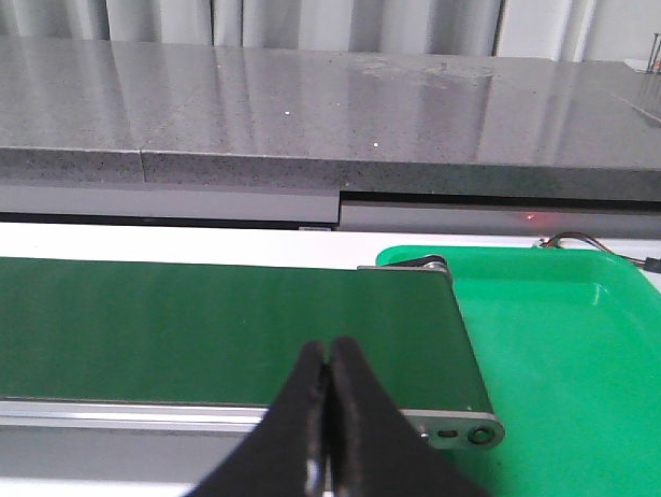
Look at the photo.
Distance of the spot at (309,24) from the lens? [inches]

Depth: 42.7 in.

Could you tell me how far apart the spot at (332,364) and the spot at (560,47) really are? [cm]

It's about 118.9 cm.

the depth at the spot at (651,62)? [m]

Close to 1.062 m.

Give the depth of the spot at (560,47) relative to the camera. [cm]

Somewhere near 109.7 cm.

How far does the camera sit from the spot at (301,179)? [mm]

Approximately 603 mm.

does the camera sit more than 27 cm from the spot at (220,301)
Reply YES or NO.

YES

